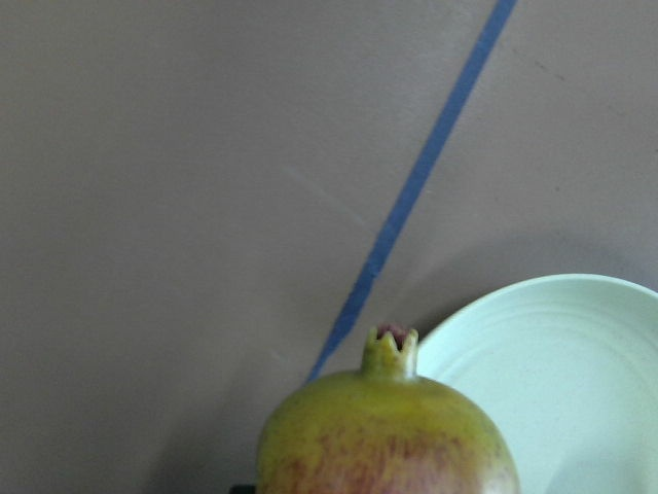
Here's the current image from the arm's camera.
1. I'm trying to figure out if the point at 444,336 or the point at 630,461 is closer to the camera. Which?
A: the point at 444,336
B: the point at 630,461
A: the point at 444,336
